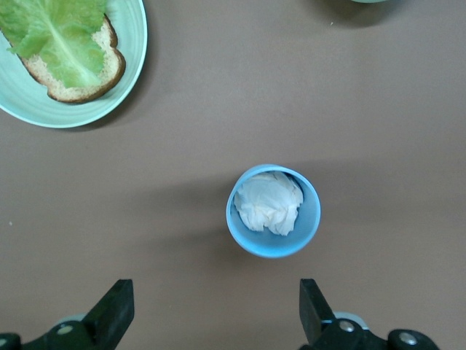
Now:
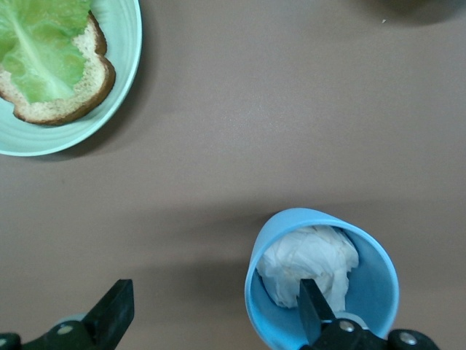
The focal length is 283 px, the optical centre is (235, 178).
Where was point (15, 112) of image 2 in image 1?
[49, 93]
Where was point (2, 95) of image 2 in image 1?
[37, 80]
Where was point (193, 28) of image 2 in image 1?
[186, 26]
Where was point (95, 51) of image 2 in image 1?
[110, 45]
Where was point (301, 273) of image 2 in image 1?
[266, 209]
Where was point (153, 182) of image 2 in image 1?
[157, 147]
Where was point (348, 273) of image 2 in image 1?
[297, 207]
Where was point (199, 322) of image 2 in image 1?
[194, 251]
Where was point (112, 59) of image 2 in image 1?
[122, 50]
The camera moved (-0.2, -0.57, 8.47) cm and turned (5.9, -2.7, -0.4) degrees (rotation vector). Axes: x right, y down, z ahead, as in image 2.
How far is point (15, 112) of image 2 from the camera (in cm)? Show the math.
In image 1: (49, 93)
Lens distortion: small
Without the rotation = (49, 93) rotated by (-5.9, 2.7, 0.4) degrees = (72, 125)
Disparity in x = 72 − 15 = 57 px
Pixels from centre = 72 − 235 = -163 px
Depth = (focal length × move right − pixels from centre × move ahead) ÷ disparity = (283 × (-0.2) − (-163) × 8.47) ÷ 57 = (-56.6 − (-1380.61)) ÷ 57 = 1324.01 ÷ 57 = 23.2 cm
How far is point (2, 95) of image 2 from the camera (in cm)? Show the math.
In image 1: (37, 80)
Lens distortion: small
Without the rotation = (37, 80) rotated by (-5.9, 2.7, 0.4) degrees = (62, 113)
Disparity in x = 62 − 2 = 60 px
Pixels from centre = 62 − 235 = -173 px
Depth = (focal length × move right − pixels from centre × move ahead) ÷ disparity = (283 × (-0.2) − (-173) × 8.47) ÷ 60 = (-56.6 − (-1465.31)) ÷ 60 = 1408.71 ÷ 60 = 23.5 cm
